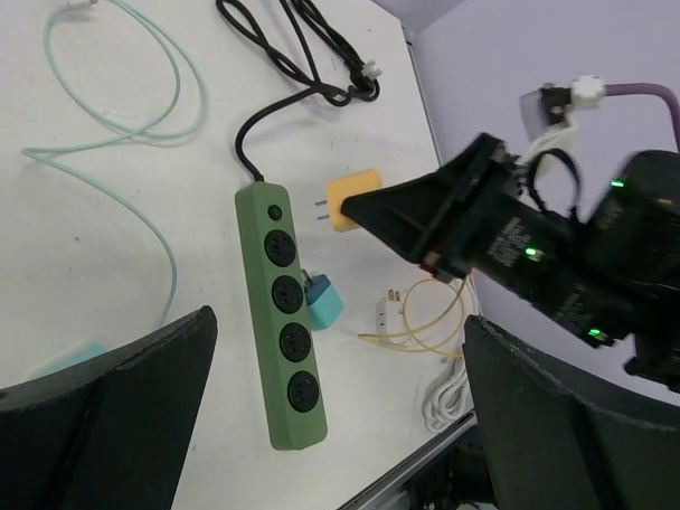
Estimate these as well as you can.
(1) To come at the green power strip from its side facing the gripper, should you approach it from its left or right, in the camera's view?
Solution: Right.
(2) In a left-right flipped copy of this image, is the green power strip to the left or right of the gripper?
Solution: Right.
